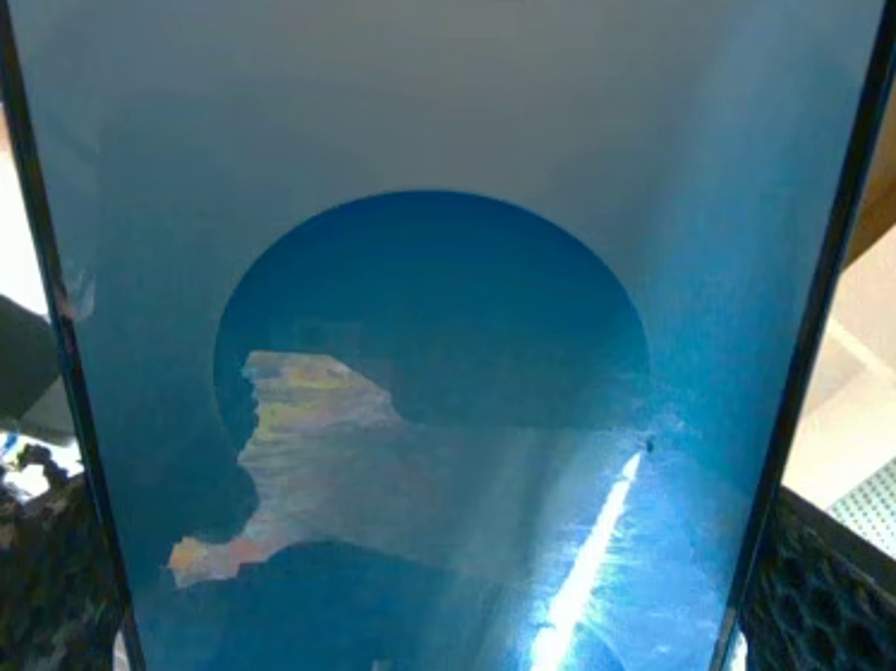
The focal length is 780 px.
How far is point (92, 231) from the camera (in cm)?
7.5
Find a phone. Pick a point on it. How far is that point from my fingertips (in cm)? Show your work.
Where the fingertips would meet: at (434, 521), depth ≈ 9.5 cm
Phone: at (449, 92), depth ≈ 6.8 cm
Ahead = object depth - fingertip depth = 6.8 - 9.5 = -2.7 cm
Right of the fingertips ≈ 0.2 cm
Down from the fingertips ≈ -4.7 cm
Distance = √(ahead² + right² + down²) = √((-2.7)² + 0.2² + (-4.7)²) = 5.4 cm
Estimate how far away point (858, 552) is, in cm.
7.6
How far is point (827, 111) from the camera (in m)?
0.07
